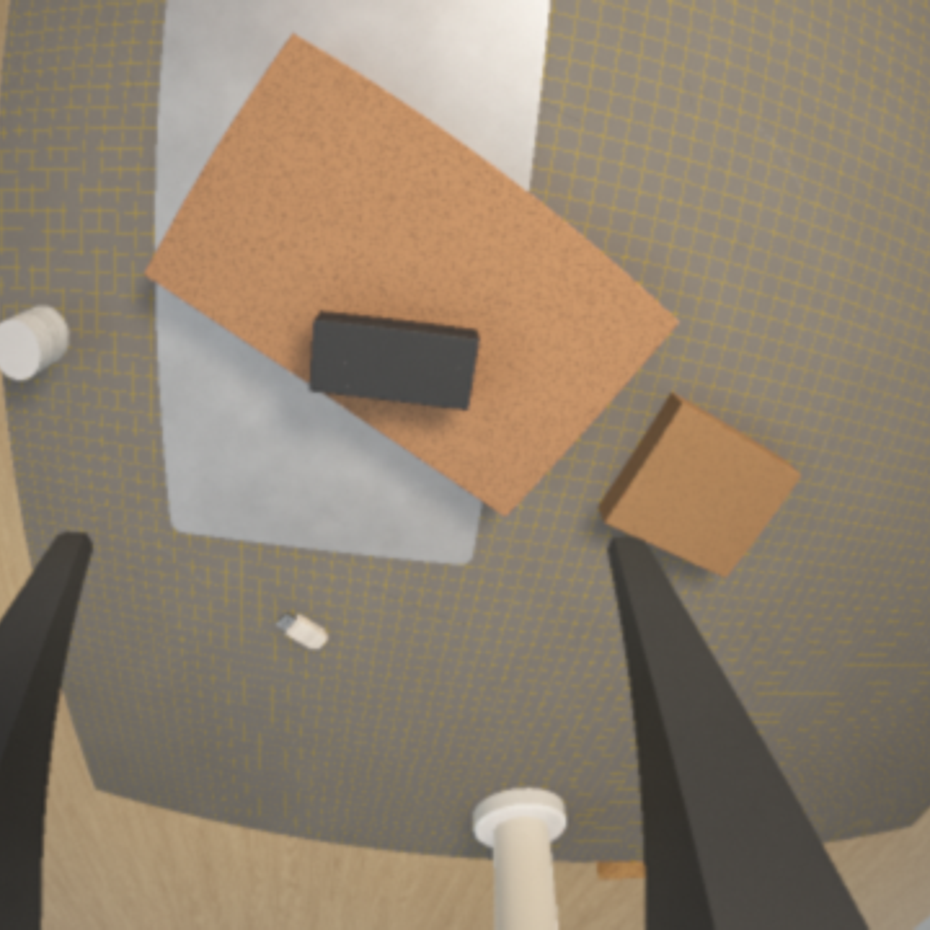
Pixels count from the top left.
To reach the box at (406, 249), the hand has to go right.
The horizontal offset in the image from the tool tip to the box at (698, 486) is 19.7 cm right.
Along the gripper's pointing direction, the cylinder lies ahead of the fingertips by 20.6 cm.
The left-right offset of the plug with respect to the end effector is 5.8 cm left.
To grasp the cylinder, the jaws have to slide left.
